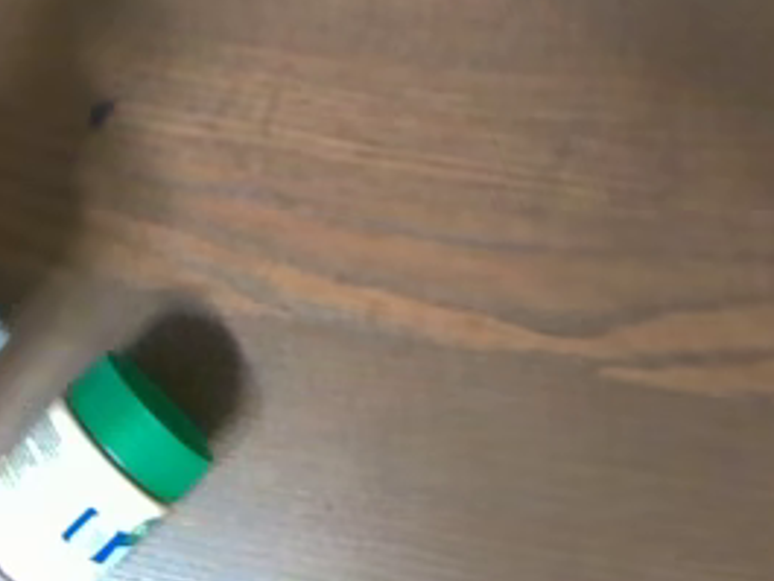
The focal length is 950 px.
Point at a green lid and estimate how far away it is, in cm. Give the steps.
Location: (141, 427)
Endpoints: (84, 373), (194, 483)
Size in the image = √((194 - 84)² + (483 - 373)²) = 156 px
Actual size ≈ 6.2 cm
Depth = focal length · actual size / size in the image = 950 · 6.2 / 156 = 37.8 cm
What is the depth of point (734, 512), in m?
0.40
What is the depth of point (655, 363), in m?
0.42
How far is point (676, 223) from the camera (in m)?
0.43
